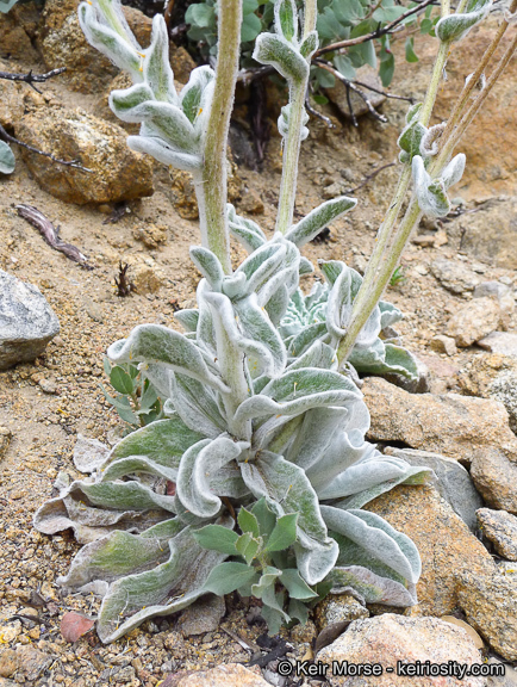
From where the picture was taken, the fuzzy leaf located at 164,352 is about 55.7 centimeters away.
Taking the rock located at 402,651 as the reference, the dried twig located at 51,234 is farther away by 43.3 centimeters.
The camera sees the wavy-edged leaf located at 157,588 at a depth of 62.1 centimeters.
